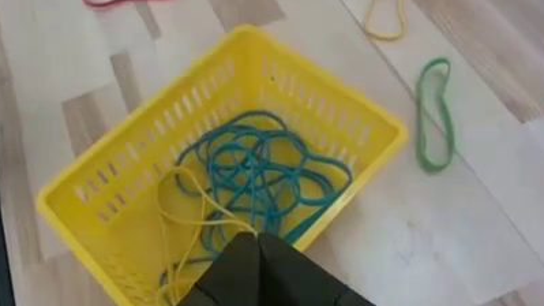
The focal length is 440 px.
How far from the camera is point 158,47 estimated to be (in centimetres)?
32.7

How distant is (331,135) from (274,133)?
0.037m

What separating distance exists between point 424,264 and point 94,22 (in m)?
0.291

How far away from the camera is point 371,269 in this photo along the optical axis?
0.245 metres

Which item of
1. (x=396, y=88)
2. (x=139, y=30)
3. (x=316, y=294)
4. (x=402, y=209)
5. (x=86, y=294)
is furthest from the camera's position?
(x=139, y=30)

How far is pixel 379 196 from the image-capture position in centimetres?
26.6

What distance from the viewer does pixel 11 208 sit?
0.861 ft

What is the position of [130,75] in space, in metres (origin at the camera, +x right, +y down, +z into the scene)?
(-0.103, -0.056, 0.313)

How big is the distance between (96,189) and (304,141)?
0.127 m

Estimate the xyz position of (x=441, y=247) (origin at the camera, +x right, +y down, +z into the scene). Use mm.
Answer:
(91, 52, 251)

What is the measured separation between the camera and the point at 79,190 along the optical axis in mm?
219

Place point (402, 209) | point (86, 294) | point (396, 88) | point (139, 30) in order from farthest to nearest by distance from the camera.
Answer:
point (139, 30), point (396, 88), point (402, 209), point (86, 294)

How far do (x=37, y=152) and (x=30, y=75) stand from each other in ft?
0.232

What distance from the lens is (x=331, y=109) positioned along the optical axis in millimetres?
247

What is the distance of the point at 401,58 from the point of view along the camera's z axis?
0.316 meters

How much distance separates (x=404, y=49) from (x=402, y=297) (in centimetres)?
16.8

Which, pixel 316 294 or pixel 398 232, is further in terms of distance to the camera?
pixel 398 232

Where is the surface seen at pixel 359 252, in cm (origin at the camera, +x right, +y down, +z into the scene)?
(4.7, 5.5, 24.9)

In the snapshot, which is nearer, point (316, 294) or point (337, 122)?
point (316, 294)

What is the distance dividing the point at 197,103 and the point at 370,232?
0.123m

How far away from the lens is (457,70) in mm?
310

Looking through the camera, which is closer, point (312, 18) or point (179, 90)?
point (179, 90)

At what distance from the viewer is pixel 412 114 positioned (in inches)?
11.55
